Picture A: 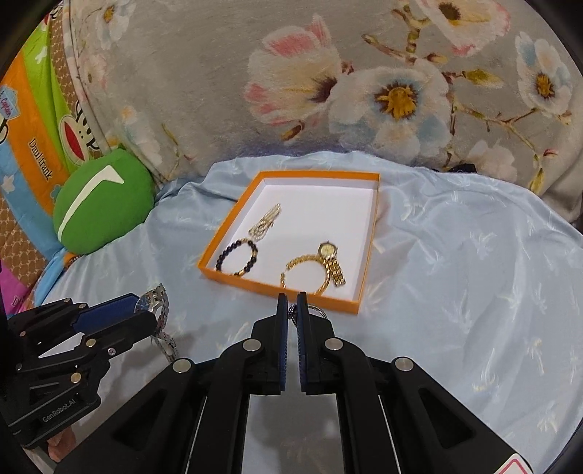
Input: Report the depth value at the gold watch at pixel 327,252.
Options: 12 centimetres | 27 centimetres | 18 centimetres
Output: 27 centimetres
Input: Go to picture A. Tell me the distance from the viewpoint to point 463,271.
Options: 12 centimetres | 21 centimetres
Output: 21 centimetres
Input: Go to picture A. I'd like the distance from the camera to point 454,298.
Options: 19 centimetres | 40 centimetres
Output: 19 centimetres
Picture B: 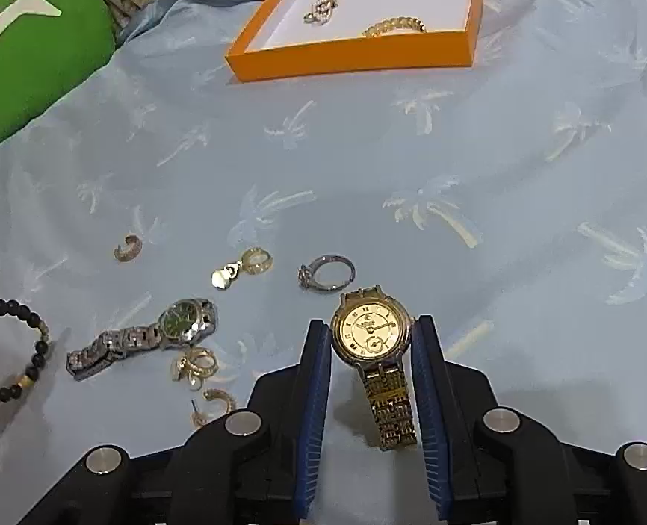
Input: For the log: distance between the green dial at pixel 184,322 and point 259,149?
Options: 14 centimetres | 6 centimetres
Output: 14 centimetres
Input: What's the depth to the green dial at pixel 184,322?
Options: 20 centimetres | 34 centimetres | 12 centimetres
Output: 20 centimetres
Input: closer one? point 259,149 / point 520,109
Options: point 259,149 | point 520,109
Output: point 520,109
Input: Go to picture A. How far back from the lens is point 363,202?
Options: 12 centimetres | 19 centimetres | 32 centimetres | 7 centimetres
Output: 32 centimetres
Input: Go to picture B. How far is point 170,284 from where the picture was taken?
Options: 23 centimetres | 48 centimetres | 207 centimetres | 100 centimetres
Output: 23 centimetres
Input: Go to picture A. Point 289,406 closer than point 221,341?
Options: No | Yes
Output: Yes
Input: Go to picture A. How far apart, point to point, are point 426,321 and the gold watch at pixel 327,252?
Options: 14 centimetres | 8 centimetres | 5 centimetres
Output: 14 centimetres
